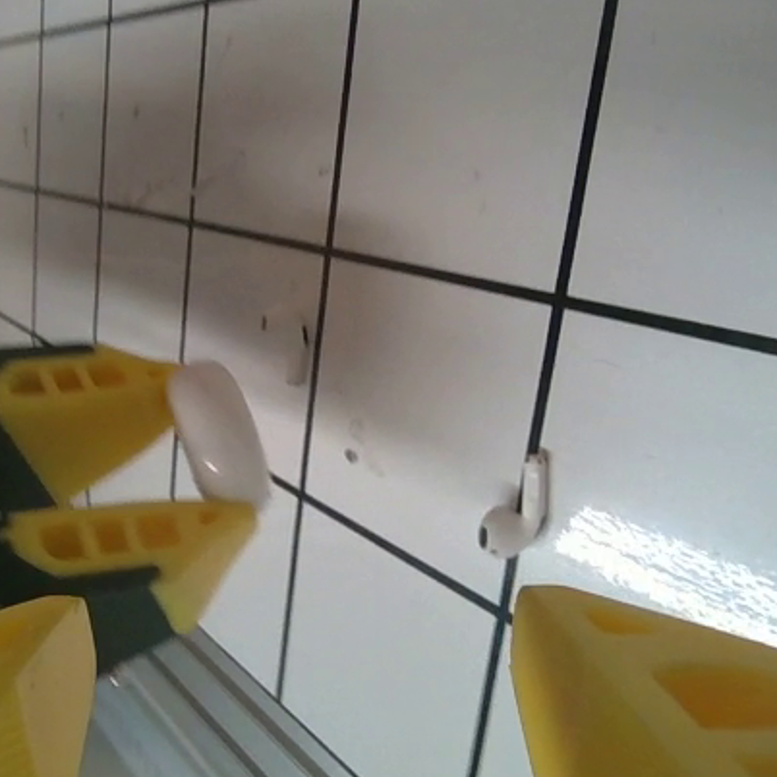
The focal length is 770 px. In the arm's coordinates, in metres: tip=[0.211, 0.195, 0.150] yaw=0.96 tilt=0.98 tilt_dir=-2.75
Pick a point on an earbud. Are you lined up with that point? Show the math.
Earbud: pixel (507, 532)
Spot straight below the gripper: (758, 486)
Error right in the image ≈ -0.064 m
Error up in the image ≈ -0.020 m
Image right, in the arm's axes = (cos(yaw), sin(yaw)) = (cos(0.96), sin(0.96)) = (0.574, 0.819)
Image up, in the arm's axes = (-sin(yaw), cos(yaw)) = (-0.819, 0.574)
Move = error right · image right + error up · image up = -0.064 · (0.574, 0.819) + (-0.020) · (-0.819, 0.574) = (-0.020, -0.064) m
Target = tip + move = (0.211, 0.195) + (-0.020, -0.064) = (0.191, 0.131) m
Distance to move = √((-0.020)² + (-0.064)²) = 0.067 m
Lined up (within 0.02 m)? 0.067 ≥ 0.02, so no
